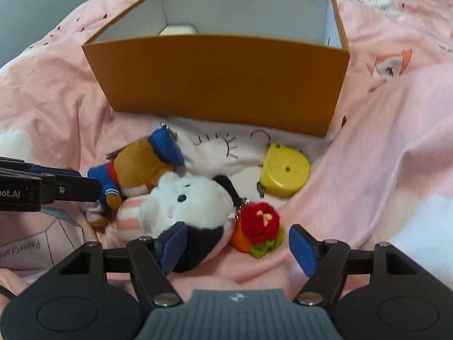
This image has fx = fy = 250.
Prompt: Which one is deeper in the image, the yellow tape measure or the red knitted flower?
Response: Comparing the red knitted flower with the yellow tape measure, the object at greater depth is the yellow tape measure.

Prompt: Looking at the yellow tape measure, how wide is it, in millimeters? A rough figure will do.
Response: In reality, the yellow tape measure is 49 millimeters wide.

Prompt: Range to the pink bedspread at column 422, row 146, in millimeters? A rough figure will do.
Response: In this image, the depth of the pink bedspread is roughly 140 millimeters.

Prompt: Find the depth of the open orange box. (Unit: millimeters) A rough figure will do.
Response: In camera coordinates, the open orange box has a depth of 236 millimeters.

